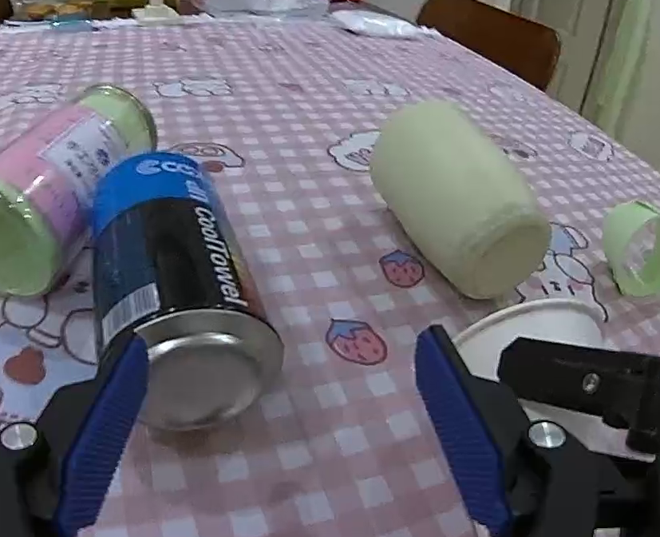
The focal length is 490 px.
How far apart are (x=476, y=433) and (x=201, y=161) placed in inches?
11.86

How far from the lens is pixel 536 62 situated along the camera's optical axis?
2.648 feet

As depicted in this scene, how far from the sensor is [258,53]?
0.580 m

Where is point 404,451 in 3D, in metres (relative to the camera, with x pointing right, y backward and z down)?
(0.031, -0.187, 0.073)

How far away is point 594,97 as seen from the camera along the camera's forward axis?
2.016 metres

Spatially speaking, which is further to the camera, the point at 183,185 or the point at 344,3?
the point at 344,3

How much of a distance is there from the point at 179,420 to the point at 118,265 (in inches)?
2.33

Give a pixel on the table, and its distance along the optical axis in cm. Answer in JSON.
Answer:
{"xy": [276, 93], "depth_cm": 46.9}

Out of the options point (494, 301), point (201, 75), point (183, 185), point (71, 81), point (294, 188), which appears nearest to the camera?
point (183, 185)

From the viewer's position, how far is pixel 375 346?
23.0 cm

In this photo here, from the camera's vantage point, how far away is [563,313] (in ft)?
0.522

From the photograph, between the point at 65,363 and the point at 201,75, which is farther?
the point at 201,75

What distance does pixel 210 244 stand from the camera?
170mm

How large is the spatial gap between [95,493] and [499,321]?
0.437 ft

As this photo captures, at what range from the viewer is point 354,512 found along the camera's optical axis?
0.536ft

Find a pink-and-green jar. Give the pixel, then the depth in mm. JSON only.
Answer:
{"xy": [53, 196], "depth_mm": 190}

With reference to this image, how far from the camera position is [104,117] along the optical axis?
24.1 centimetres

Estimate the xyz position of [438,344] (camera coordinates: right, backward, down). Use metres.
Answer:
(0.025, -0.110, 0.018)

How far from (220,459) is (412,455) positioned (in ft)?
0.245
